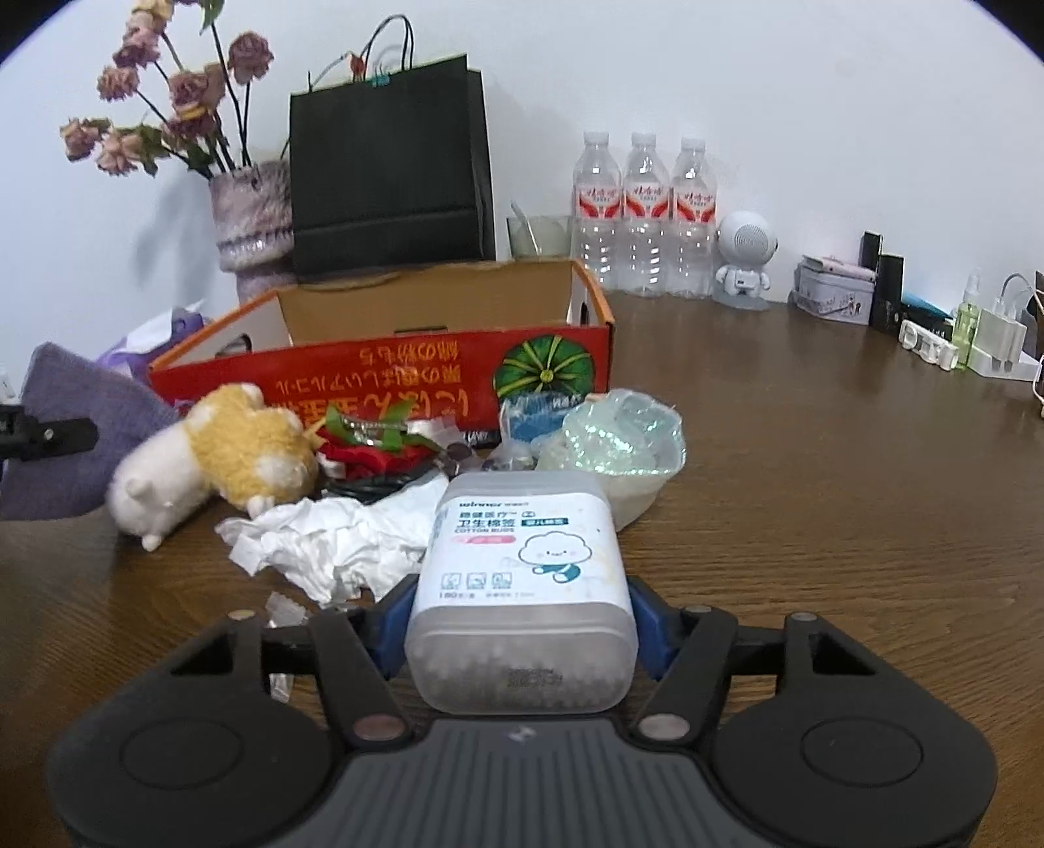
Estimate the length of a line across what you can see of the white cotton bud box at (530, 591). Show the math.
Actual size ≈ 4.8 cm
Edge pixels: (416, 594), (628, 590)
Apparent size = √((628 − 416)² + (594 − 590)²) = 212 px
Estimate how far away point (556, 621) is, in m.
0.10
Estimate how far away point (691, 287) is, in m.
0.61
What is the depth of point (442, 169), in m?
0.48
